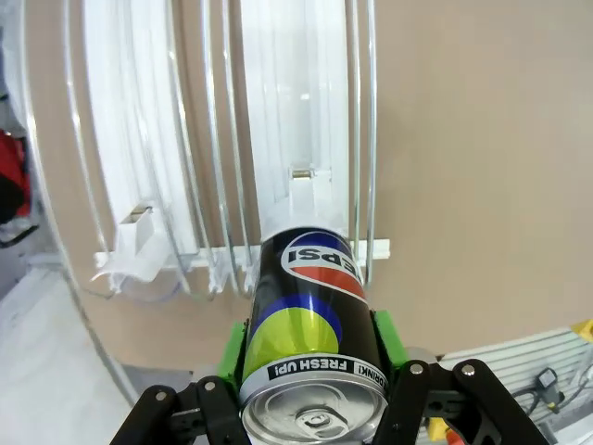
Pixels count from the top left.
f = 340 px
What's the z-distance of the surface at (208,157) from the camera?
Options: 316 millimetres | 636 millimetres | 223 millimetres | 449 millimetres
223 millimetres
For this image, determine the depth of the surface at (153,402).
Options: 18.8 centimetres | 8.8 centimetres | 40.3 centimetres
8.8 centimetres
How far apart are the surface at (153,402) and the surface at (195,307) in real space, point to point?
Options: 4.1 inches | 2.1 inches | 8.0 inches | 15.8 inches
8.0 inches
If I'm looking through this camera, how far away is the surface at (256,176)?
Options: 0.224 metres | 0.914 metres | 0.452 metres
0.224 metres
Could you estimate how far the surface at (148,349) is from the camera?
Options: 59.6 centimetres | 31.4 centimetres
31.4 centimetres
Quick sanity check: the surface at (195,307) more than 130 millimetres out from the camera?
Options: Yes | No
Yes
